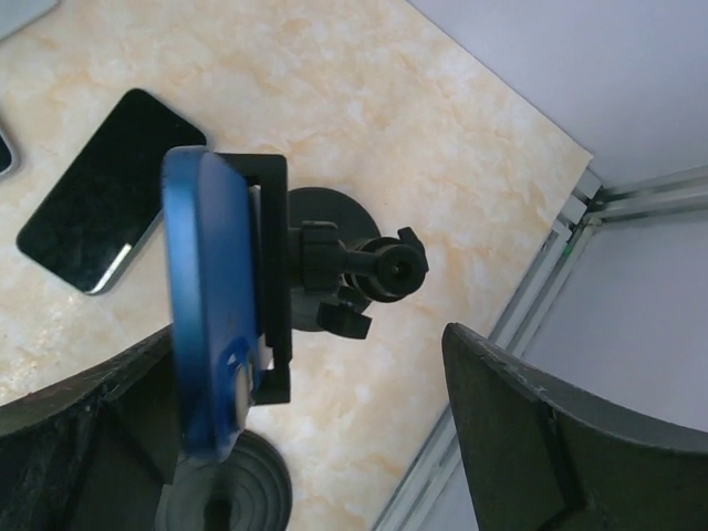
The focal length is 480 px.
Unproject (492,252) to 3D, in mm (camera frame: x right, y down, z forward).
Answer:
(121, -11, 425)

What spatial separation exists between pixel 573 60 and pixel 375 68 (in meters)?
0.152

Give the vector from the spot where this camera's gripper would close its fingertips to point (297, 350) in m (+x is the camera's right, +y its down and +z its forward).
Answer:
(-0.034, 0.046, 0.231)

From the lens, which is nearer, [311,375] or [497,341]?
[311,375]

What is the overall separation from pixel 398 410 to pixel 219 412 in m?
0.321

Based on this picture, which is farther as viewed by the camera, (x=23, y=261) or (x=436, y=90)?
(x=436, y=90)

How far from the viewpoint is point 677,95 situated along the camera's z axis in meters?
0.348

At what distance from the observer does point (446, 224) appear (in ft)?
1.359

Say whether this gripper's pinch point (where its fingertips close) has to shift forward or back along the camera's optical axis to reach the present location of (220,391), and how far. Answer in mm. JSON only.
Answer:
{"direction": "back", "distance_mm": 46}

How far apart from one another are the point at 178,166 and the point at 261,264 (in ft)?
0.183

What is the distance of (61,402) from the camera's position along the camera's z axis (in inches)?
3.22

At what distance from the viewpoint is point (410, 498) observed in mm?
404

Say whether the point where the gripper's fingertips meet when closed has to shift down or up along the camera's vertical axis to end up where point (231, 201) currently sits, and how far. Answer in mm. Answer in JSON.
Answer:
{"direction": "up", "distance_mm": 38}

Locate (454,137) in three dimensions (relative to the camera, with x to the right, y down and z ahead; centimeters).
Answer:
(8.6, -11.0, 41.7)

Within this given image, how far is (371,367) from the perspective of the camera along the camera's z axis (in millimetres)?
395

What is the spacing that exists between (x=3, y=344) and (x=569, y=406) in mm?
376

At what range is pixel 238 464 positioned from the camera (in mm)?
350

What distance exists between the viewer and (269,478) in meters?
0.356

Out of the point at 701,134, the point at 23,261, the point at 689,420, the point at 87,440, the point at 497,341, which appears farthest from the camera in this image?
the point at 497,341

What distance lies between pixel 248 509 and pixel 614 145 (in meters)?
0.426

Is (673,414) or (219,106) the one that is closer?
(673,414)

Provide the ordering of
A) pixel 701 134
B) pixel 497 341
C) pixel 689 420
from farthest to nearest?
1. pixel 497 341
2. pixel 701 134
3. pixel 689 420

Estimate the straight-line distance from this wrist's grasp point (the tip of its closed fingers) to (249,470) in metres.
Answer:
0.252

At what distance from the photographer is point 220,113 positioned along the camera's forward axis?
1.202 feet

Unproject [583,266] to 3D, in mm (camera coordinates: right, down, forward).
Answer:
(225, 1, 481)

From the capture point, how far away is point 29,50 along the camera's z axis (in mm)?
332
